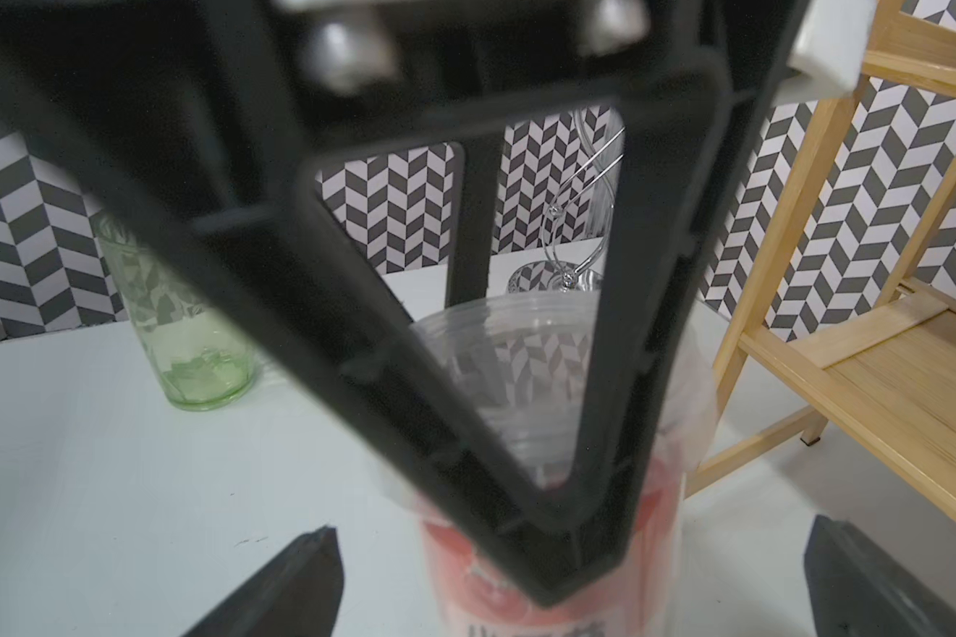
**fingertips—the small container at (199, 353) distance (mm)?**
around 344 millimetres

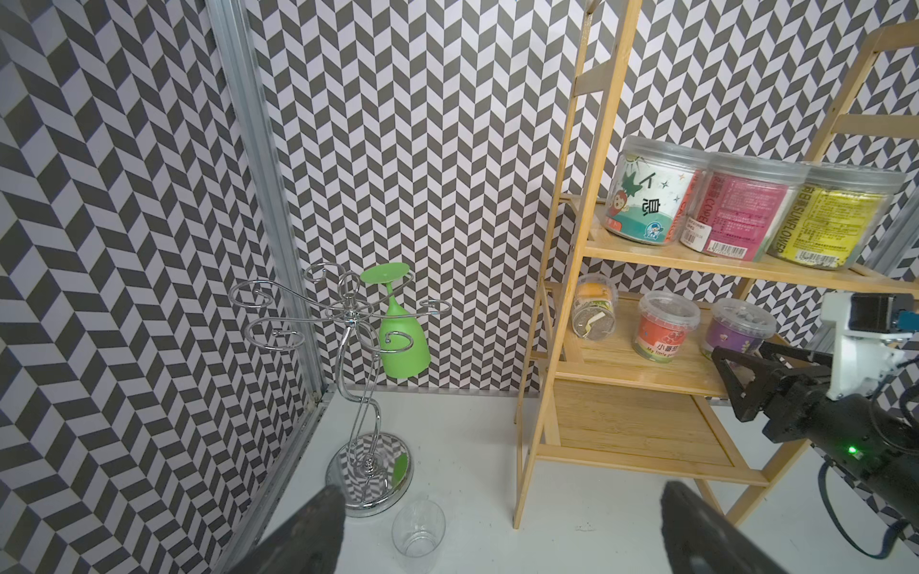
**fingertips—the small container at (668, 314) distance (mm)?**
around 367 millimetres

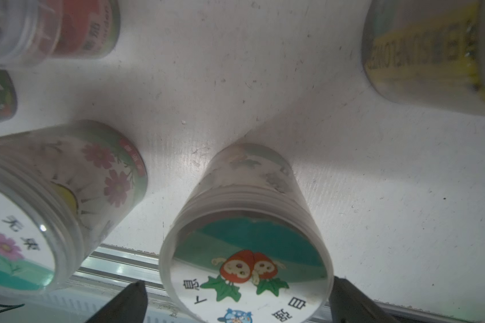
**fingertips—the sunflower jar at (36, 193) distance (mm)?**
around 101 millimetres

